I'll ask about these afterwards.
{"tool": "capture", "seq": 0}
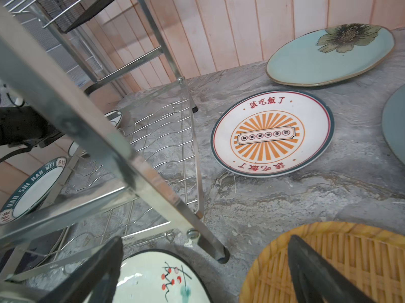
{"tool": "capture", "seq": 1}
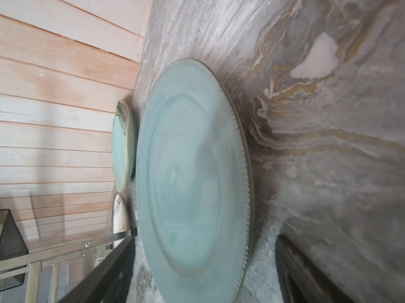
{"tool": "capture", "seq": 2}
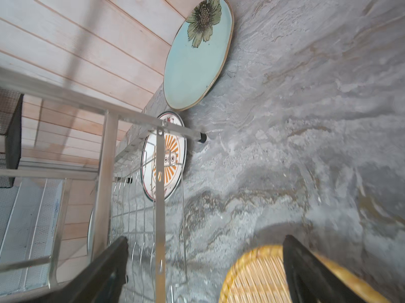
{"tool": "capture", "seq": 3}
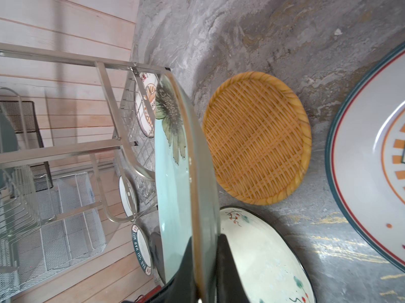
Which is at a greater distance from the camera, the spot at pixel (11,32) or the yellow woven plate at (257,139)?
The spot at pixel (11,32).
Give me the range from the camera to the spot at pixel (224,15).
Approx. 0.263 metres.
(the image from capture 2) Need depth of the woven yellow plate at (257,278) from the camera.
Approx. 0.173 metres.
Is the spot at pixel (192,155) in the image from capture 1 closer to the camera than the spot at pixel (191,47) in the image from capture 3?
Yes.
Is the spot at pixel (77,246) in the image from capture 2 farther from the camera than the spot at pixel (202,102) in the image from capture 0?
Yes.
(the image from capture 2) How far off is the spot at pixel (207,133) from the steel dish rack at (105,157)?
Approx. 0.159 metres.
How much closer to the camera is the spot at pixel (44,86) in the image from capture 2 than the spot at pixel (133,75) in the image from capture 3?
0.200 metres.
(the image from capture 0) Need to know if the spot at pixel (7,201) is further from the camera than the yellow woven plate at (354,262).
Yes.
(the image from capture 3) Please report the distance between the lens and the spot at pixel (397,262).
Approx. 0.150 metres.
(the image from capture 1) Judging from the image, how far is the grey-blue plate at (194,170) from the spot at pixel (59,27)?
Approx. 0.349 metres.
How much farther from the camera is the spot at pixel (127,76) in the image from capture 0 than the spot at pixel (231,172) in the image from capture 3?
0.441 metres.
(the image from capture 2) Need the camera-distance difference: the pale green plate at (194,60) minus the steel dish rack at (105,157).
Approx. 0.169 metres.
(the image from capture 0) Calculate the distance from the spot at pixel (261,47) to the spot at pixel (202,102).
Approx. 0.213 metres.
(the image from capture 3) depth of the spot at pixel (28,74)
Approx. 0.489 metres.
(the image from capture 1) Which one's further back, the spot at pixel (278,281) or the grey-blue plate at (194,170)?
The grey-blue plate at (194,170).
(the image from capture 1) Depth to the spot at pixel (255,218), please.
Approx. 0.112 metres.
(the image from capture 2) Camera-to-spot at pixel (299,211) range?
Approx. 0.170 metres.
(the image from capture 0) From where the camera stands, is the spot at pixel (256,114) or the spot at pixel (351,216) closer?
The spot at pixel (351,216).
